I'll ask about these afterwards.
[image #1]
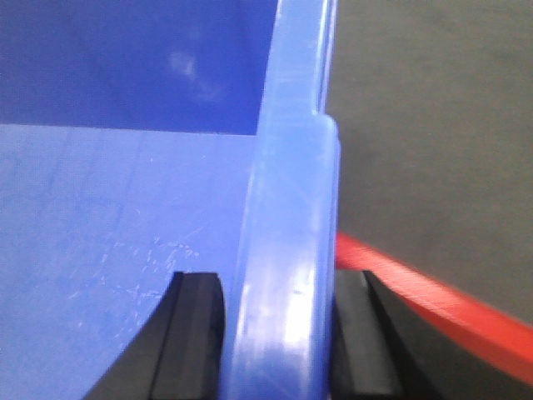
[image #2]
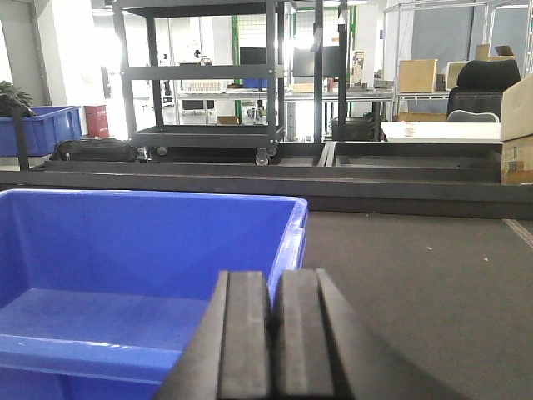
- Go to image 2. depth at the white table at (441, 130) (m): 2.317
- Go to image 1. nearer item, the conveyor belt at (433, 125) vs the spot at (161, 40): spot at (161, 40)
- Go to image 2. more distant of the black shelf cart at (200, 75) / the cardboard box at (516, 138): black shelf cart
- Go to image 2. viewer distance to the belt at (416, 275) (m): 0.701
